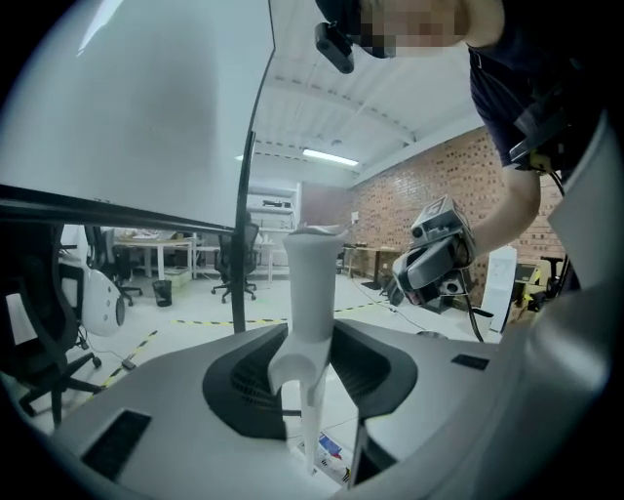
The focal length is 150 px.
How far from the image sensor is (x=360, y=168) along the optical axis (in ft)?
11.883

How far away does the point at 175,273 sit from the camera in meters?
1.838

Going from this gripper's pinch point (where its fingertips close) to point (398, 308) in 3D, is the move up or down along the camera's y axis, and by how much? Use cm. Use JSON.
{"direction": "down", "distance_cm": 78.9}

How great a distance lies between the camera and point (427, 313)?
146.1 centimetres

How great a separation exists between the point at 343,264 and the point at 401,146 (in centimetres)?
302.4

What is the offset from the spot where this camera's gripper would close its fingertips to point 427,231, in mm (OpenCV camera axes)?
(197, -76, 101)

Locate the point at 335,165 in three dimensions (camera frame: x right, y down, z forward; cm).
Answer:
(76.7, -213.7, 364.0)

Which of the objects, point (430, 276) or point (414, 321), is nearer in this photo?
point (430, 276)

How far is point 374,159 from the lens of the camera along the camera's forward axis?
10.184 feet

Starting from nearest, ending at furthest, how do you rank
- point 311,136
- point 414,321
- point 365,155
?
point 414,321 < point 311,136 < point 365,155

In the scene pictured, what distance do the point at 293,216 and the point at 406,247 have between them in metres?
2.276

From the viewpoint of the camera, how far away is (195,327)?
1035 mm

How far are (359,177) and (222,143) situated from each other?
4.166 m

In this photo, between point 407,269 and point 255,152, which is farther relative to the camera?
point 255,152

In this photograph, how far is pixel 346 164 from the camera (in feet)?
11.661

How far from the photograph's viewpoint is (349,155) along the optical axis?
10.421 feet

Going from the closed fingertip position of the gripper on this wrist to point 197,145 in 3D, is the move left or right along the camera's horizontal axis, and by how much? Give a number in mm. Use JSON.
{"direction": "left", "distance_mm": 185}

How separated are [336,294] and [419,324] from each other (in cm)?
123.6

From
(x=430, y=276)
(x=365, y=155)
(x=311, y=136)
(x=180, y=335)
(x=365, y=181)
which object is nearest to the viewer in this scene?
(x=430, y=276)

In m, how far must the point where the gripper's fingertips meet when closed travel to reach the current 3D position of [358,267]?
3.847

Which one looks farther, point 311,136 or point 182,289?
point 311,136

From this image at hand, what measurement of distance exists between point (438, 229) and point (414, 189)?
9.155 feet

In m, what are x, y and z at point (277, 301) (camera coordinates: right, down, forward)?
(-0.396, 0.744, 1.866)

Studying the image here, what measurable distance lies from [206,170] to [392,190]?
10.796ft

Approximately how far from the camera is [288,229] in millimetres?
3288

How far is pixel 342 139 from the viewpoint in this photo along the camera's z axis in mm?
2569

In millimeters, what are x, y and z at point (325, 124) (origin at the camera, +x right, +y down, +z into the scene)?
(319, -2152, 2190)
